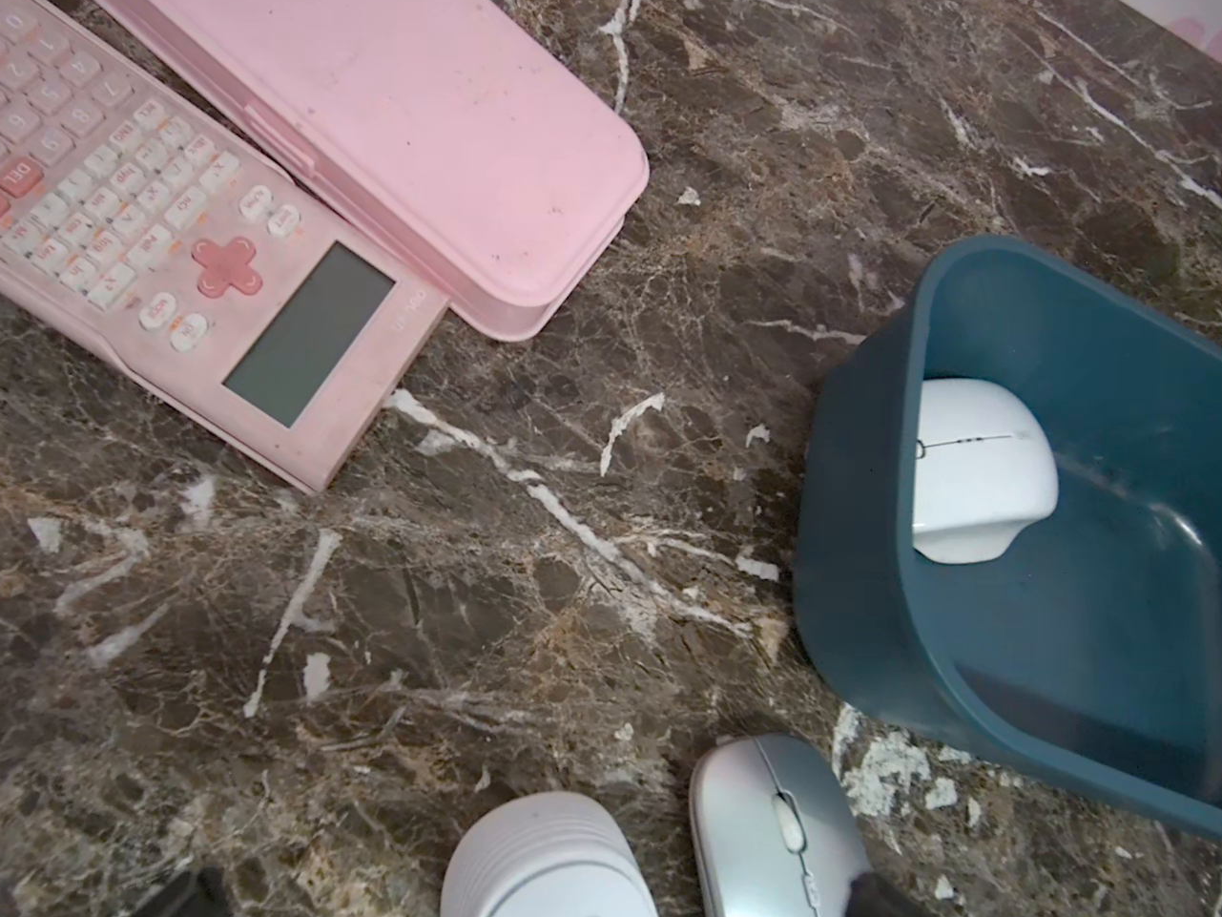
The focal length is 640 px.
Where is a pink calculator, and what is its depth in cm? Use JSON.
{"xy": [18, 148], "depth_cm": 18.5}
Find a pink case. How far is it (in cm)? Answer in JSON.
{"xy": [387, 84], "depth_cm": 20.8}
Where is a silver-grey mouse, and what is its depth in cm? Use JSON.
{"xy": [781, 856], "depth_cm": 19.5}
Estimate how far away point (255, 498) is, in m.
0.20
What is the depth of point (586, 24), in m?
0.28
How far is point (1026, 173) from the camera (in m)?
0.34
